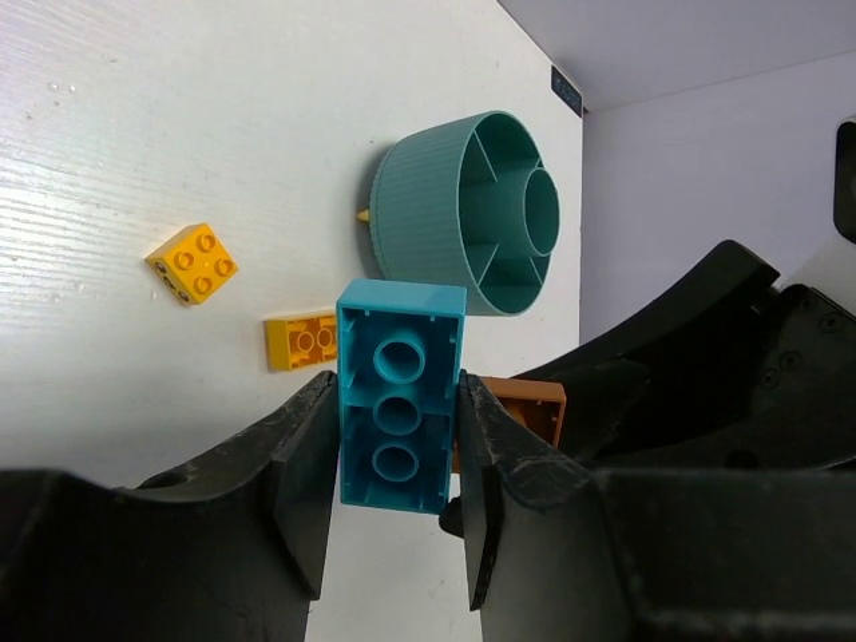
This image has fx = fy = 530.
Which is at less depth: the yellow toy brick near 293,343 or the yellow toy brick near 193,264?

yellow toy brick near 193,264

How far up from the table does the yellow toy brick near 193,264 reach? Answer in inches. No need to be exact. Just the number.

1

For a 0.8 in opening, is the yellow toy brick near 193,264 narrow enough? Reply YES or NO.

NO

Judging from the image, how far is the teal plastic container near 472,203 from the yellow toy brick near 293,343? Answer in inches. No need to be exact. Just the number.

6

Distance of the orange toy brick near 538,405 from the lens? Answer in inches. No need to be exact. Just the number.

6

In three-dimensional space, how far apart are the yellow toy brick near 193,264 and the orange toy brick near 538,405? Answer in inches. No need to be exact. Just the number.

8

